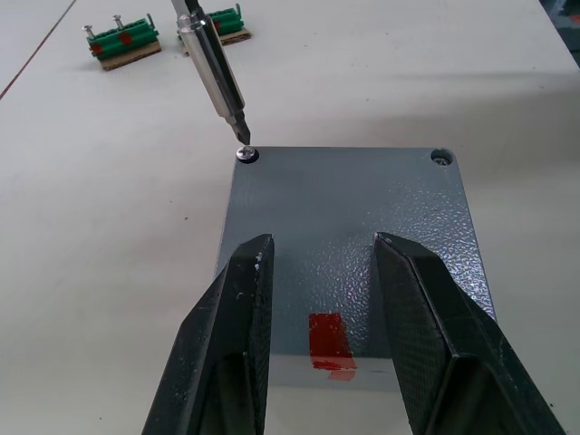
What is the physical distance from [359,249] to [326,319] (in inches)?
0.86

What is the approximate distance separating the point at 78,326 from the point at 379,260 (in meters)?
0.134

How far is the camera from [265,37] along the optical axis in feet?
0.889

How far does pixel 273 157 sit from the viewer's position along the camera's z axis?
4.89 inches

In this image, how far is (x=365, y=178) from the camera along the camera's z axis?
115 mm

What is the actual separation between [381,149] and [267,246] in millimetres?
57

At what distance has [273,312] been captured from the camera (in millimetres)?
93

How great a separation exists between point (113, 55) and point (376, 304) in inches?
10.26

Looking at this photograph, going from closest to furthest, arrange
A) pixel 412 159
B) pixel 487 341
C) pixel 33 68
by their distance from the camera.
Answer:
pixel 487 341 → pixel 412 159 → pixel 33 68

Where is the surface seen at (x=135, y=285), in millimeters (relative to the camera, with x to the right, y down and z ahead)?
(-71, 31, 161)

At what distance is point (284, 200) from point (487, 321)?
0.219ft

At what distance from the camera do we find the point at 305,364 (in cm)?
9.6

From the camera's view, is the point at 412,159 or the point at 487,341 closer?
the point at 487,341

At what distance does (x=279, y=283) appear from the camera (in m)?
0.097

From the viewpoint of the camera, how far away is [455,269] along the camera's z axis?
3.79 inches

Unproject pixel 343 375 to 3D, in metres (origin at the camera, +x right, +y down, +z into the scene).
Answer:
(0.015, 0.048, 0.107)

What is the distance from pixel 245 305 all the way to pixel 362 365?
0.043 m

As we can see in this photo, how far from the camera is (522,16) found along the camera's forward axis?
27.6 centimetres

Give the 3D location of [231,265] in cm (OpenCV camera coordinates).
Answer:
(-1.3, 1.0, 7.5)

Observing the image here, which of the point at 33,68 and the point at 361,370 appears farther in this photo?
the point at 33,68

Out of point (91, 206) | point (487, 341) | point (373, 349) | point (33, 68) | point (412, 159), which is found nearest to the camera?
point (487, 341)

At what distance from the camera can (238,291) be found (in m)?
0.068

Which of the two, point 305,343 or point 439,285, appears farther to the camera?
point 305,343
